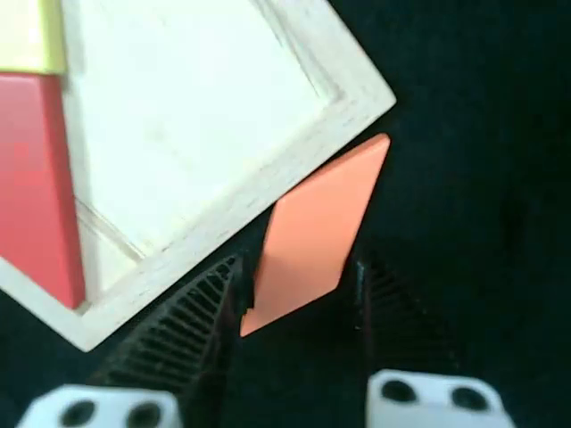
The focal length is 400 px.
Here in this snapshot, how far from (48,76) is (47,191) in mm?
32

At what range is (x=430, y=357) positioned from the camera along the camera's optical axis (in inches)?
3.38

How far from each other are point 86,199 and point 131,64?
0.137 ft

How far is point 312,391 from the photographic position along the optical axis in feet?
0.511

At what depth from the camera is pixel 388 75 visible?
11.4 centimetres

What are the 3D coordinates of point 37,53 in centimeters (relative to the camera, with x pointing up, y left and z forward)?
(3.9, 6.1, 10.2)

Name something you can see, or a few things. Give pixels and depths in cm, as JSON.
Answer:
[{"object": "orange parallelogram", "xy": [317, 223], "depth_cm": 12.7}]

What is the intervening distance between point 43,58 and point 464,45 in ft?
0.364

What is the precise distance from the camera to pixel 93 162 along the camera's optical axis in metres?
0.116

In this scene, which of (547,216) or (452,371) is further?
(547,216)

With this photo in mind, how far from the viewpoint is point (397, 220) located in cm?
13.1

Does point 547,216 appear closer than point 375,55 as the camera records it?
No

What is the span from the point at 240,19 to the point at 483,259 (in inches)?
4.24

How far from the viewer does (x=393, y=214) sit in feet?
0.425

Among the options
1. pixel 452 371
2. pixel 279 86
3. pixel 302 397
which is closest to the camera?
pixel 452 371

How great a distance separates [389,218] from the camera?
0.427 feet

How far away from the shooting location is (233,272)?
0.382 feet

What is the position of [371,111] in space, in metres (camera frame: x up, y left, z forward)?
(0.027, -0.025, 0.113)
